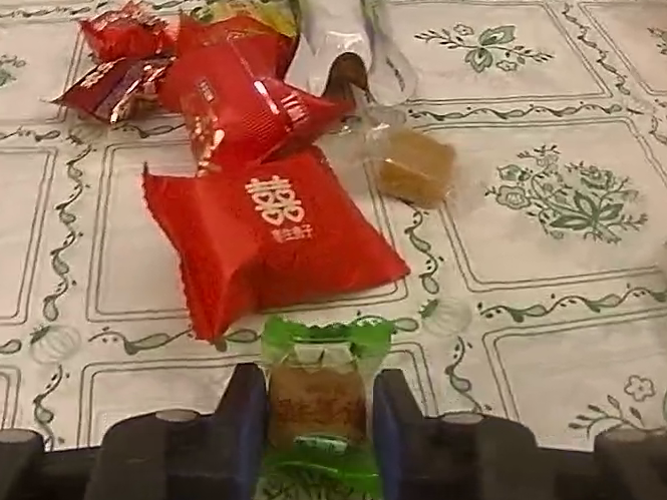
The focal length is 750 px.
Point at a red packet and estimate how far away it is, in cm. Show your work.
Location: (260, 235)
Edge pixels: (253, 164), (299, 303)
Apparent span = sqrt((299 - 253)^2 + (303 - 164)^2) = 146 px
Actual span ≈ 3.7 cm
Distance from the camera = focal length * actual span / apparent span = 750 * 3.7 / 146 = 19.0 cm
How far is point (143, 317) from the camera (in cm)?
18.8
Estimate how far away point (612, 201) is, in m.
0.228
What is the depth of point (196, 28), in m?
0.259
